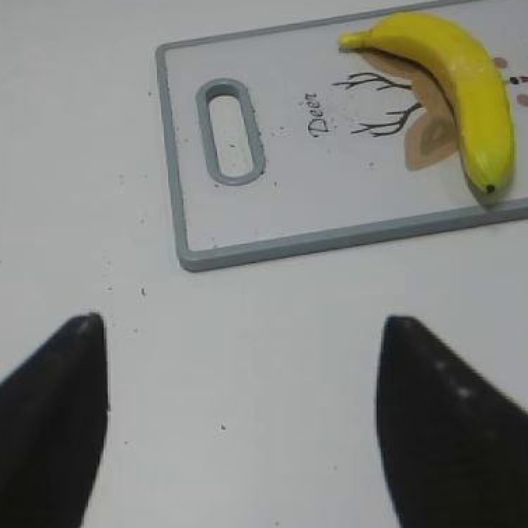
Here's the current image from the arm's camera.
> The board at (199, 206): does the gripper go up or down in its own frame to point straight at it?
down
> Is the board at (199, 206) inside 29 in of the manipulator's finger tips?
yes
